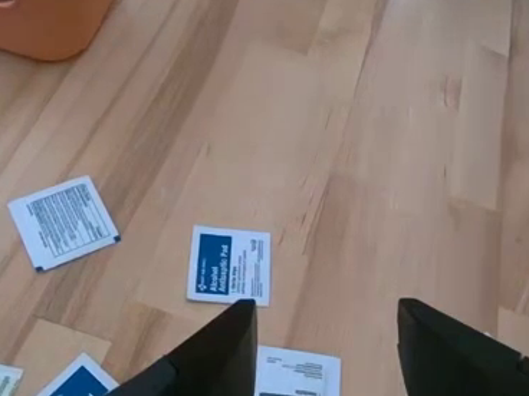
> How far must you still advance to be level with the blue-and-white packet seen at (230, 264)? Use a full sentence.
Along the tool axis, the blue-and-white packet seen at (230, 264) sits beyond the tool tip by 17.1cm.
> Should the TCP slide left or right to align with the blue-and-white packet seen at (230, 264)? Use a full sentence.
For alignment with the blue-and-white packet seen at (230, 264), the direction of travel is left.
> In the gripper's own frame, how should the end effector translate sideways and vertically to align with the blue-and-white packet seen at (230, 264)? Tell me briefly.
Move the gripper 4.7cm left and 5.6cm down.
